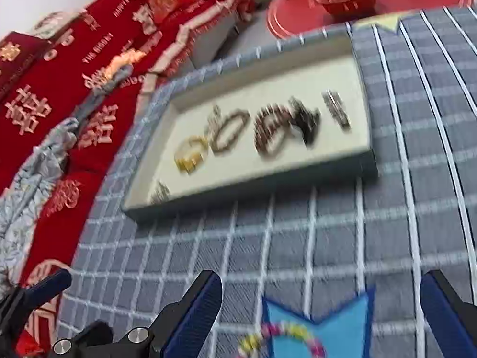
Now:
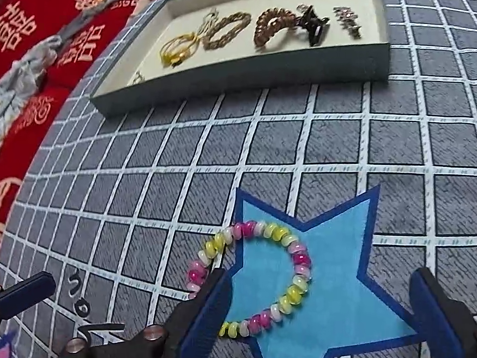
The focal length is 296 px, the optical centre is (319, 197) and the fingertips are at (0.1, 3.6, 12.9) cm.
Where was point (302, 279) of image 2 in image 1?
out of view
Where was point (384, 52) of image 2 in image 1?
[370, 156]
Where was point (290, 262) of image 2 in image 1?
[309, 352]
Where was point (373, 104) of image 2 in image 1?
[366, 201]
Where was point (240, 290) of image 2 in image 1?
out of view
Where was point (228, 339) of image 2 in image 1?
out of view
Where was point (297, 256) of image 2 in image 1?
[314, 348]
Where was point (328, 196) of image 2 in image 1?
[335, 296]
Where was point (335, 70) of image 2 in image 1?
[329, 174]
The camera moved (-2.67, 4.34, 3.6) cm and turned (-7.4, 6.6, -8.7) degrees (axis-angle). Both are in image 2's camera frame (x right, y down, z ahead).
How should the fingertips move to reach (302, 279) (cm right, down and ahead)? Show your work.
Match in image 1: out of view, so can't triangulate
Depth ≈ 14.5 cm
Right of the camera = (x − centre x) × depth / focal length = (302 − 319) × 14.5 / 296 = -0.8 cm
Down from the camera = (y − centre y) × depth / focal length = (279 − 197) × 14.5 / 296 = 4.0 cm
From the fingertips = (right, down, depth) − fingertips = (-0.8, 4.0, 14.5) − (0.1, 3.6, 12.9) = (-0.9, 0.4, 1.6) cm
Between the fingers? maybe
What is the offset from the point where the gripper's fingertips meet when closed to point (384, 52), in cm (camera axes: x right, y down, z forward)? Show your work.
Match in image 1: (370, 156)
Lens distortion: too large to triangulate
Depth ≈ 18.4 cm
Right of the camera ≈ 4.5 cm
Down from the camera ≈ -10.0 cm
From the fingertips = (right, down, depth) − fingertips = (4.5, -10.0, 18.4) − (0.1, 3.6, 12.9) = (4.4, -13.6, 5.5) cm
Between the fingers? no
